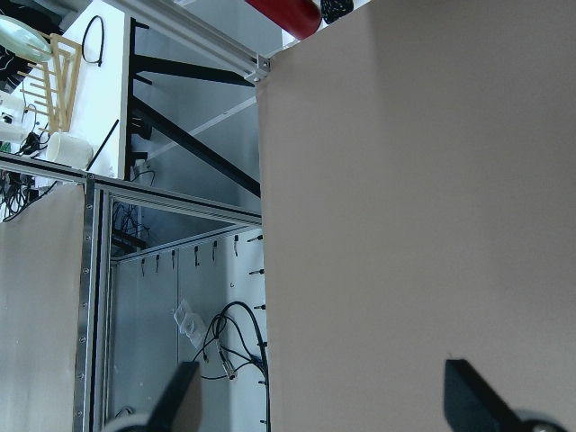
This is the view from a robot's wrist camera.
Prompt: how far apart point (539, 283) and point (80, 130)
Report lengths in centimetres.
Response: 132.6 centimetres

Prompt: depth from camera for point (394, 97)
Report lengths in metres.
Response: 0.525 metres

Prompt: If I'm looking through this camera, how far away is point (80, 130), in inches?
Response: 51.8 inches

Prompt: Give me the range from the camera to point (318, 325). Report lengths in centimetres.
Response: 54.8 centimetres

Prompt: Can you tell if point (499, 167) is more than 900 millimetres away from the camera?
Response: No

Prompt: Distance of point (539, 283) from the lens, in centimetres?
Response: 38.9 centimetres

